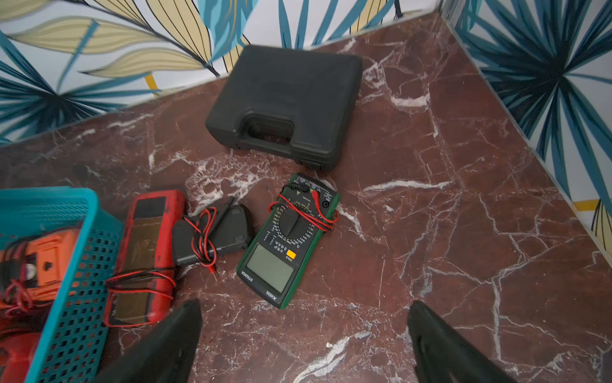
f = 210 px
Of the two, the point at 364,221 and the point at 455,87, which is closest to the camera? -> The point at 364,221
For this image, is the point at 404,114 less than 500 mm away from the camera? (yes/no) -> Yes
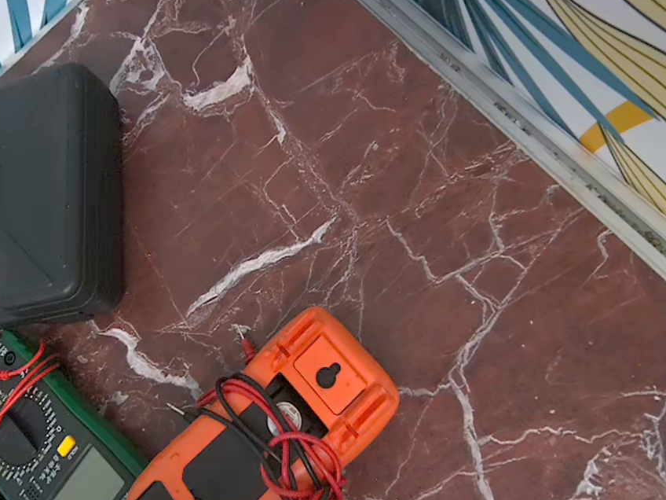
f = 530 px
Of the two, the point at 475,381 and the point at 27,325, which is closest to the camera? -> The point at 475,381
For this image, is the point at 623,178 less than 220 mm away from the camera? (yes/no) -> No
